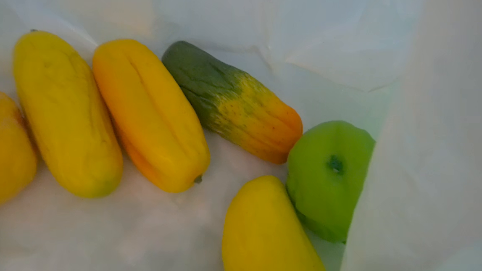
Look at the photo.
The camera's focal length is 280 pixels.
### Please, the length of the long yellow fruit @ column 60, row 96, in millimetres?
108

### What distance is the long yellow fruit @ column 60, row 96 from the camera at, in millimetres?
168

